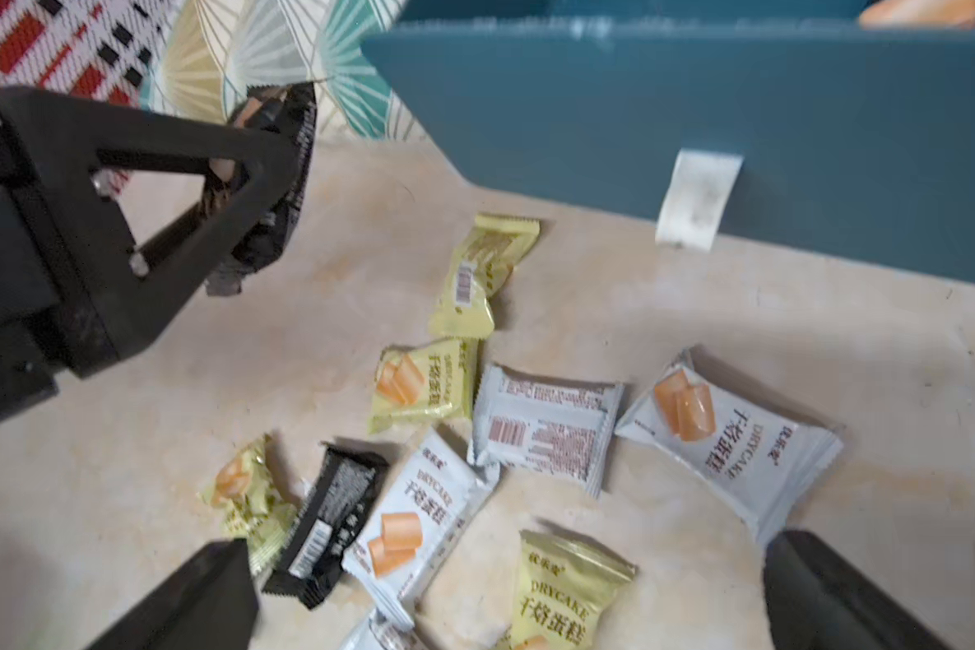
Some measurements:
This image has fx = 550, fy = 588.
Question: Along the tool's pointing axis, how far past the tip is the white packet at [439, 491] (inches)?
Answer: 6.0 in

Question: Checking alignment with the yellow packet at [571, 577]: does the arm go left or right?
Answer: right

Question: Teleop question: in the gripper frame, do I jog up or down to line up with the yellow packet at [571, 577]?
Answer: down

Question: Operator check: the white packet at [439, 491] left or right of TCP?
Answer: left

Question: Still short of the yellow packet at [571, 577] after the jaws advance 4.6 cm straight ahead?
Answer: yes

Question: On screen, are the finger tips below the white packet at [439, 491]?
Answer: yes

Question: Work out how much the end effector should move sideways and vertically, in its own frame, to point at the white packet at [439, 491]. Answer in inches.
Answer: left 1.4 in, down 5.7 in

